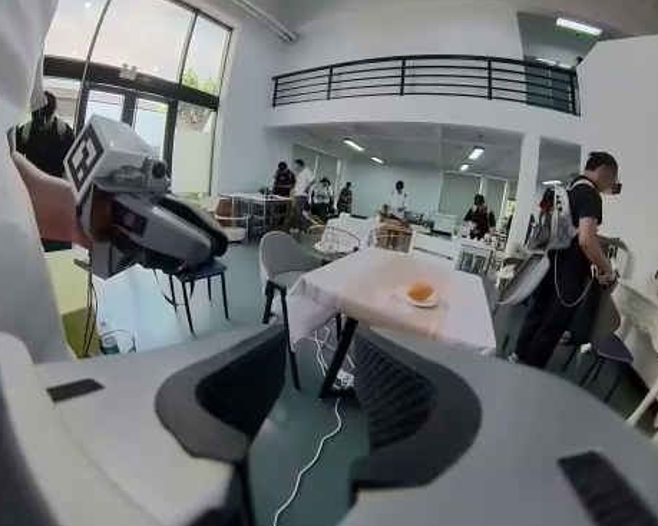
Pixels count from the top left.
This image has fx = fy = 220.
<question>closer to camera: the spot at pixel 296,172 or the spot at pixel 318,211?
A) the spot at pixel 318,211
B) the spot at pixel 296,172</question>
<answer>B</answer>
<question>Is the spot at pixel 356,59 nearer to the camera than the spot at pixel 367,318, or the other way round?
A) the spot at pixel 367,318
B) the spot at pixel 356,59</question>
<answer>A</answer>
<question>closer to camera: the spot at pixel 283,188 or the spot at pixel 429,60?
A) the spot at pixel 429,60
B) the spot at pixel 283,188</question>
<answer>A</answer>
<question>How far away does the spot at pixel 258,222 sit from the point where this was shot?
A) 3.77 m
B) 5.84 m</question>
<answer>A</answer>
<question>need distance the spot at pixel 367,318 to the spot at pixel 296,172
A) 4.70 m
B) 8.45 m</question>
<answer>A</answer>
